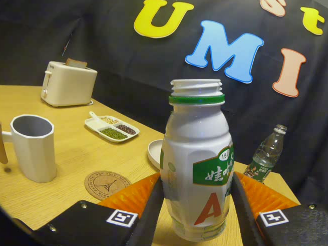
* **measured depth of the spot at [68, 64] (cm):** 61.8
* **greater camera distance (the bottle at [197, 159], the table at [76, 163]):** table
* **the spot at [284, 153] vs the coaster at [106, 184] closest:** coaster at [106, 184]
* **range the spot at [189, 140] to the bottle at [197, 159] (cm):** 1.4
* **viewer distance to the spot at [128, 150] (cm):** 45.5
